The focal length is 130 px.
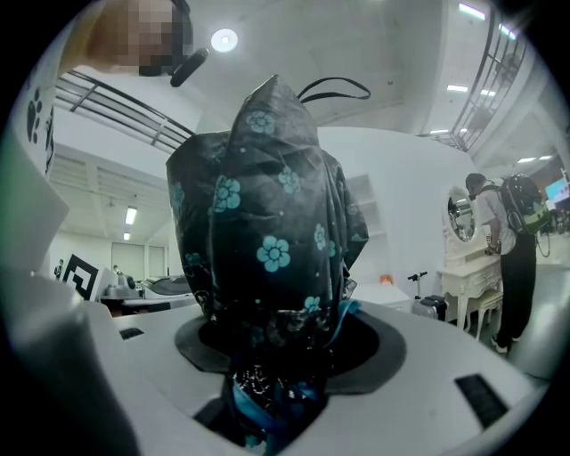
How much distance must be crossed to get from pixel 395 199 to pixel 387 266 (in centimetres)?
76.8

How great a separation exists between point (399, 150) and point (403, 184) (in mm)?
523

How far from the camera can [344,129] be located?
5.744 feet

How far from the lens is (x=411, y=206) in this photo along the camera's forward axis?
47.84 inches

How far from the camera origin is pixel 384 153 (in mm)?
1430

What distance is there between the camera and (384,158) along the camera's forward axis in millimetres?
1422

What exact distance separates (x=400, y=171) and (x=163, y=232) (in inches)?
200.86

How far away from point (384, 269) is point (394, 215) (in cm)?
61.5

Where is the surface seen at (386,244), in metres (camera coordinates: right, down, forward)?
(1.040, 0.163, 1.216)

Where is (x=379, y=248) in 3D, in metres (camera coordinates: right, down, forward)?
(1.056, 0.219, 1.355)

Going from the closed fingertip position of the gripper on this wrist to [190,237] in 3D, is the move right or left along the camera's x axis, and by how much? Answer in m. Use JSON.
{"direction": "left", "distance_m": 0.040}

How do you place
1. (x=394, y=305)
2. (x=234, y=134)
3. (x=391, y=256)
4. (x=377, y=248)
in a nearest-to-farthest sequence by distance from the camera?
(x=234, y=134), (x=394, y=305), (x=391, y=256), (x=377, y=248)

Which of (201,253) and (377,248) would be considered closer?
(201,253)

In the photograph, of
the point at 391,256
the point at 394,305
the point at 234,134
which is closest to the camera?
the point at 234,134

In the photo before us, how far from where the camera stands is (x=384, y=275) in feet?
4.068

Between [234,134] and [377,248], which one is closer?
[234,134]

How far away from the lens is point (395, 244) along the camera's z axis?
1.226 m

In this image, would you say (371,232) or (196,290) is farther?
(371,232)

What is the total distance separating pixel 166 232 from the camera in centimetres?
286.8

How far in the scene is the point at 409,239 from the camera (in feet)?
3.851

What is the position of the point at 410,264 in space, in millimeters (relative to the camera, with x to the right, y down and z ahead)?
(1308, 376, 1116)

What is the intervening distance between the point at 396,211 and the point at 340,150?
1.120 m

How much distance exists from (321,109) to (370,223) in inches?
178.76

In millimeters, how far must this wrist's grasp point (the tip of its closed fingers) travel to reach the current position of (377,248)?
1643

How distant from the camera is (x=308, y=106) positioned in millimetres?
3526

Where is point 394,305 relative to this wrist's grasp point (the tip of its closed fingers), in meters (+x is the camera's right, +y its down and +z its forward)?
(0.733, 0.466, 0.594)

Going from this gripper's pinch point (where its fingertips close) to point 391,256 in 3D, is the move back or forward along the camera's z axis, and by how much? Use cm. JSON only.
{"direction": "forward", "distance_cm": 105.1}
